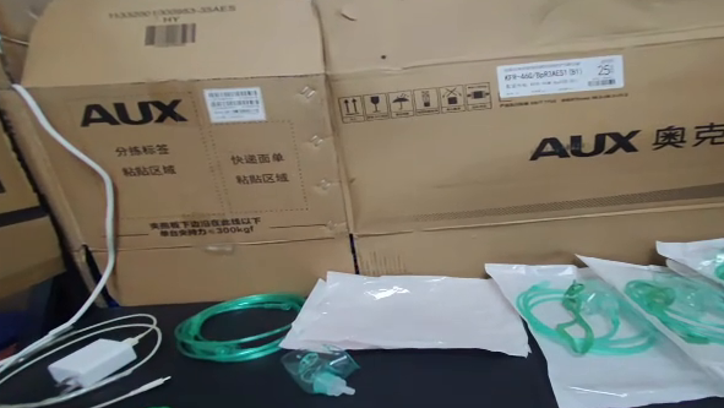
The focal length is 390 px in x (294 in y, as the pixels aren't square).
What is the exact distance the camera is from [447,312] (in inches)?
16.99

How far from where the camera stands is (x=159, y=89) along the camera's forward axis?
1.577 feet

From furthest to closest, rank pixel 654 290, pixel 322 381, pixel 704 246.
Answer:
pixel 704 246 → pixel 654 290 → pixel 322 381

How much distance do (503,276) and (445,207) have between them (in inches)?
5.61

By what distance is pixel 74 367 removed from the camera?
408 millimetres

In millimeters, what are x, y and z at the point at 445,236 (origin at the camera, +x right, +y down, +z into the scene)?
(114, 58, 503)

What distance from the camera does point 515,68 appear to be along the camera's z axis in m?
0.433

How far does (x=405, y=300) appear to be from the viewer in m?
0.472

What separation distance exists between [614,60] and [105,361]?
0.694 meters

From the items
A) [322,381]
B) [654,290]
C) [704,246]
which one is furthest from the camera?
[704,246]

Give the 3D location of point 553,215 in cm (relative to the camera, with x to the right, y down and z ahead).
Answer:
(25.2, 1.9, 47.9)

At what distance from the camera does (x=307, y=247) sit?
1.761ft

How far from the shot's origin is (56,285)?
568 millimetres

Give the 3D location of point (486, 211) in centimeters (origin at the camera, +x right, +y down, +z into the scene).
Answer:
(16.3, 1.3, 48.5)

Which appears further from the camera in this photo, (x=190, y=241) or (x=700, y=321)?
(x=190, y=241)

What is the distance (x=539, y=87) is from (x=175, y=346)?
565 millimetres

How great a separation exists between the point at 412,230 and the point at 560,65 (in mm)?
312

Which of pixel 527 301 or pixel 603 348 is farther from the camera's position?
pixel 527 301

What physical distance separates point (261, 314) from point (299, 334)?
0.119 metres

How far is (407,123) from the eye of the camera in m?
0.465

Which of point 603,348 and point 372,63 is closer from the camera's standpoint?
point 603,348

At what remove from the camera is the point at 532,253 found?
502mm

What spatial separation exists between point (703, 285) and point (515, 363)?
0.279m
